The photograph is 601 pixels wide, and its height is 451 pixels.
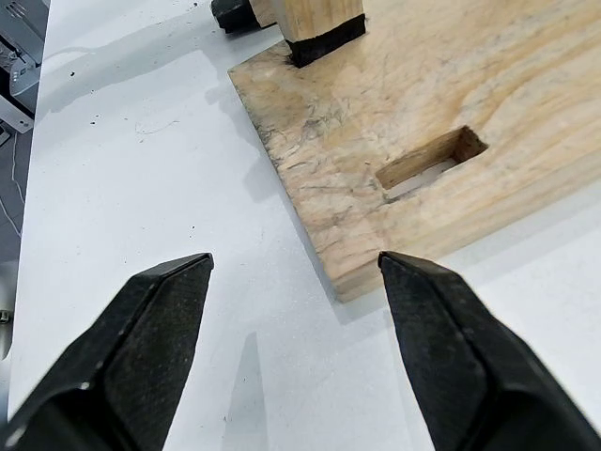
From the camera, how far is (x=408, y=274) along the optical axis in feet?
0.261

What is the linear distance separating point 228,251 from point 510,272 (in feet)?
0.388

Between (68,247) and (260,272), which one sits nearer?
(260,272)

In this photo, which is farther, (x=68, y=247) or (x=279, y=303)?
(x=68, y=247)

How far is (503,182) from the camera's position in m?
0.099

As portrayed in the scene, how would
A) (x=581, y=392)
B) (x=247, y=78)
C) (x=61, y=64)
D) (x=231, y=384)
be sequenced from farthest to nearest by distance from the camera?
(x=61, y=64)
(x=247, y=78)
(x=231, y=384)
(x=581, y=392)

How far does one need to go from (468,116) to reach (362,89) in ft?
0.152

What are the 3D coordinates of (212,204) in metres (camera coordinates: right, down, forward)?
(-0.047, -0.021, 0.157)

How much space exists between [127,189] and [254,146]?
0.285 feet

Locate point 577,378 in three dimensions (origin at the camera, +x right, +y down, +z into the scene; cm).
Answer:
(8.7, 4.2, 8.7)

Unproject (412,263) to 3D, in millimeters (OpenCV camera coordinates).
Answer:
(33, 6, 83)

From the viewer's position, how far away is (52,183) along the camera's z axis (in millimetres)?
207

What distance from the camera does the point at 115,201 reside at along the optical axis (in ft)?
0.587

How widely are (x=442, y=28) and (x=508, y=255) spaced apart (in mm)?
107

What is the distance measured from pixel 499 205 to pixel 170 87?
22.9 cm

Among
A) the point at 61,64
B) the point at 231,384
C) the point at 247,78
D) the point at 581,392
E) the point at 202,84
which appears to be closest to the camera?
the point at 581,392

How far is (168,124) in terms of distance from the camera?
0.198 metres

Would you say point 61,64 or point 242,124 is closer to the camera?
point 242,124

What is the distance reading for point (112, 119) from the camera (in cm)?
22.0

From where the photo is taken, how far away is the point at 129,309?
0.062 metres

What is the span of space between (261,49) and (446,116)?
0.501 feet

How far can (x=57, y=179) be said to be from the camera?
0.208 m

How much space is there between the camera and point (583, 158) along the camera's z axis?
95mm
